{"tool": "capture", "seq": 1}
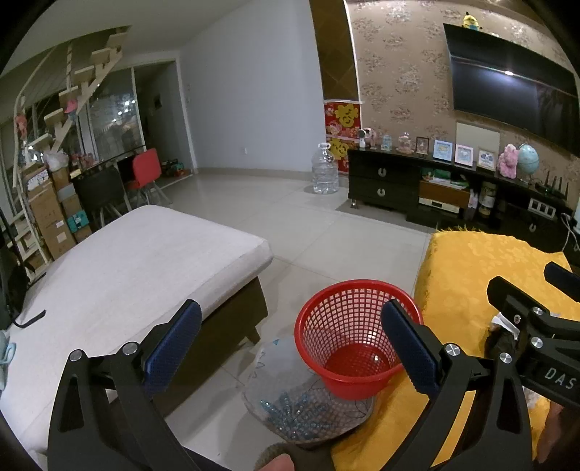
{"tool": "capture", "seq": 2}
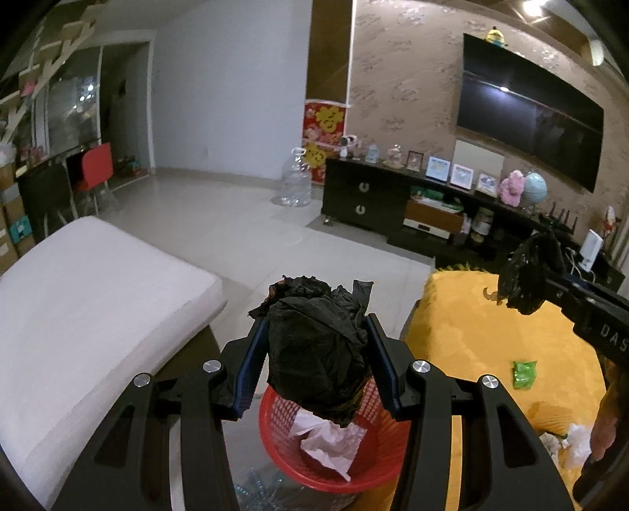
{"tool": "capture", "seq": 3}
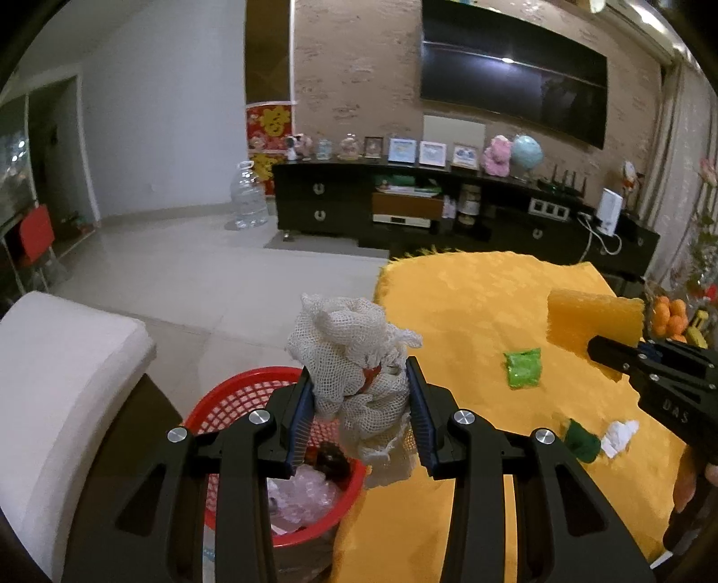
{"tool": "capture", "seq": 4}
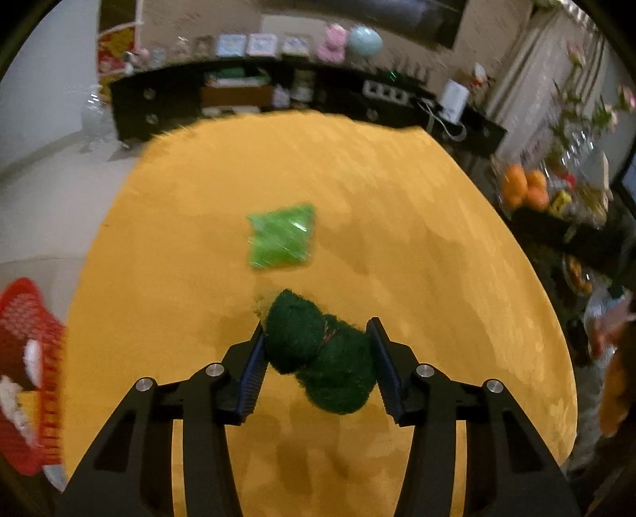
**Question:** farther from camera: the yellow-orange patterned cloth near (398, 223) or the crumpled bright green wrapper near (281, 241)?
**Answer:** the yellow-orange patterned cloth

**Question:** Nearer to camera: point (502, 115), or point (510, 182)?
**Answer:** point (510, 182)

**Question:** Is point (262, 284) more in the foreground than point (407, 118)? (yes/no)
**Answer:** yes

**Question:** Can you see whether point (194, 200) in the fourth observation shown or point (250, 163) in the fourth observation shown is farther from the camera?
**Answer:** point (250, 163) in the fourth observation shown

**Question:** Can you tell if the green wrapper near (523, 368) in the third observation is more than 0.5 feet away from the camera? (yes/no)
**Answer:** yes

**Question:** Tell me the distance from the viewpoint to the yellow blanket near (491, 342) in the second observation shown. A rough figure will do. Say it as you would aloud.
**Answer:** one foot

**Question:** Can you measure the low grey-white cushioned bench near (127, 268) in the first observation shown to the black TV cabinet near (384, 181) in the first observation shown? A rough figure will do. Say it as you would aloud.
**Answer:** five feet

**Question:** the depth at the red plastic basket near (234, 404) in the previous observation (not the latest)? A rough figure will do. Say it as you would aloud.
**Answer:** one foot

